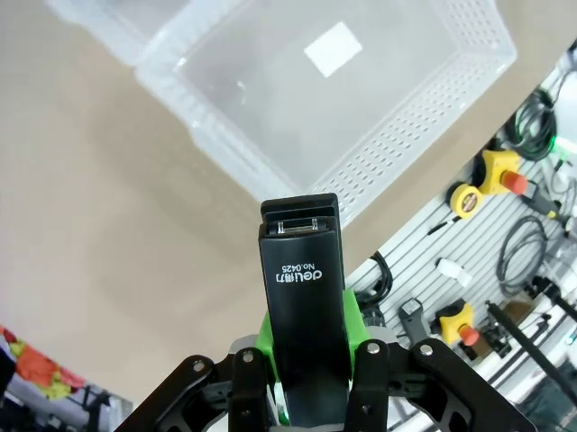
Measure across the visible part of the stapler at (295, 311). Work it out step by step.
True span ≈ 2.7 cm
Edges: (268, 314), (344, 307)
Span in pixels = √((344 - 268)² + (314 - 307)²) = 76 px
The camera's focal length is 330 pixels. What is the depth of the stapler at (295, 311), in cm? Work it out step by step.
Distance from the camera = focal length · true span / span in pixels = 330 · 2.7 / 76 = 11.7 cm
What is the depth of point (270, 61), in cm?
28.0
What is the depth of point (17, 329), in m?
0.34
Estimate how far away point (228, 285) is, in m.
0.38
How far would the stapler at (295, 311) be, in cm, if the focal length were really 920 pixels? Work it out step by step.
Distance from the camera = focal length · true span / span in pixels = 920 · 2.7 / 76 = 32.7 cm
